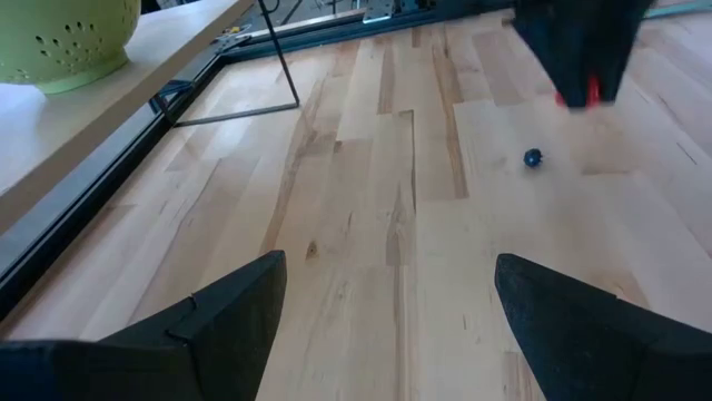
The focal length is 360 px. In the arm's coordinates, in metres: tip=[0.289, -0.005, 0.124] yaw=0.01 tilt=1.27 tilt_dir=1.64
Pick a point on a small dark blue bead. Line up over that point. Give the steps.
Small dark blue bead: at (534, 158)
Going straight down, the gripper lands: below the image
Gap right in the image ≈ 0.115 m
Gap up in the image ≈ 0.177 m
Image right, in the arm's axes = (cos(yaw), sin(yaw)) = (cos(0.01), sin(0.01)) = (1.000, 0.010)
Image up, in the arm's axes = (-sin(yaw), cos(yaw)) = (-0.010, 1.000)
Move = gap right * image right + gap up * image up = 0.115 * (1.000, 0.010) + 0.177 * (-0.010, 1.000) = (0.113, 0.178) m
Target = tip + move = (0.289, -0.005) + (0.113, 0.178) = (0.402, 0.173) m
Distance to move = sqrt(0.113^2 + 0.178^2) = 0.211 m
Already lined up (within 0.02 m)? 0.211 >= 0.02, so no
